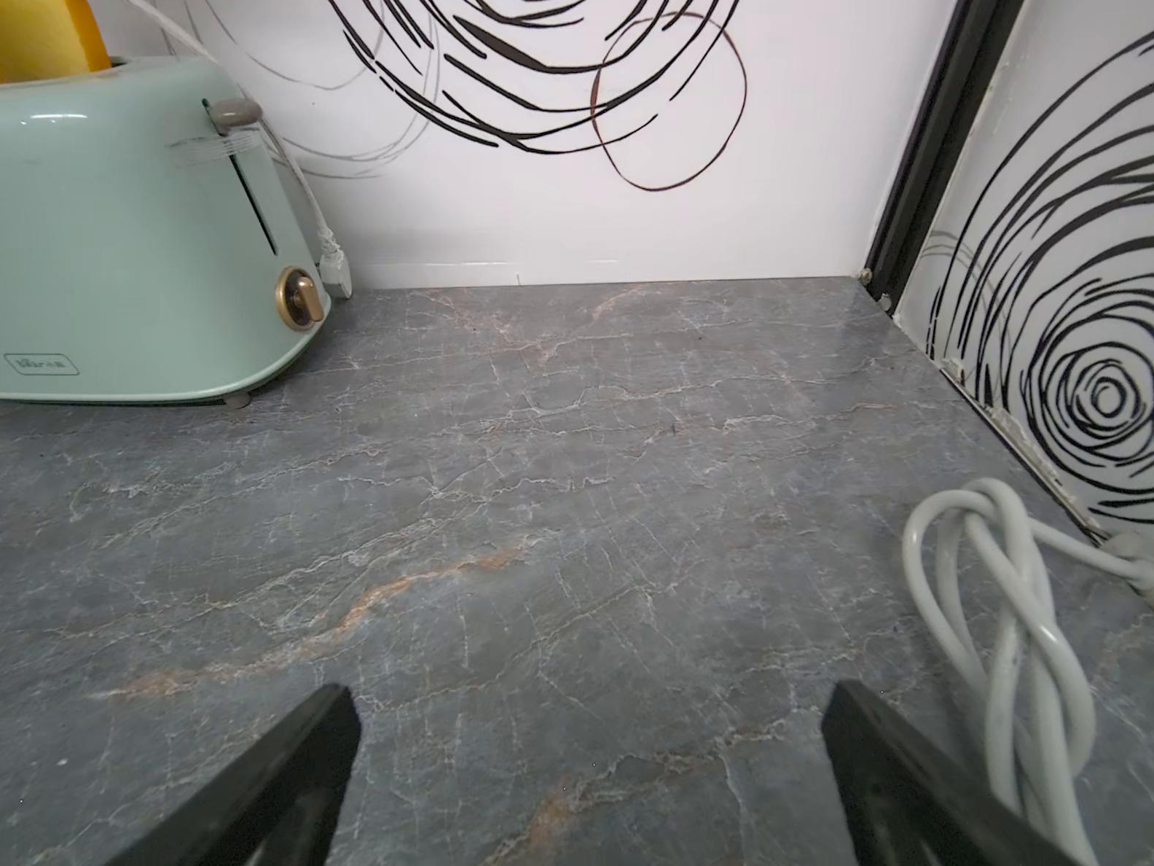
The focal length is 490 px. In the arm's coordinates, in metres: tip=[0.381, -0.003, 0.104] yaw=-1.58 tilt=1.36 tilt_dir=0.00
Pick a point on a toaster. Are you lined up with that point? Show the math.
Toaster: pixel (114, 269)
Going straight down, the gripper lands at: (608, 848)
Offset right in the image ~ -0.247 m
Offset up in the image ~ 0.197 m
Image right, in the arm's axes = (cos(yaw), sin(yaw)) = (cos(-1.58), sin(-1.58)) = (-0.009, -1.000)
Image up, in the arm's axes = (-sin(yaw), cos(yaw)) = (1.000, -0.009)
Move = offset right * image right + offset up * image up = -0.247 * (-0.009, -1.000) + 0.197 * (1.000, -0.009) = (0.199, 0.245) m
Target = tip + move = (0.381, -0.003) + (0.199, 0.245) = (0.580, 0.242) m
Distance to move = sqrt(0.199**2 + 0.245**2) = 0.316 m
Lined up (within 0.02 m)? 0.316 >= 0.02, so no
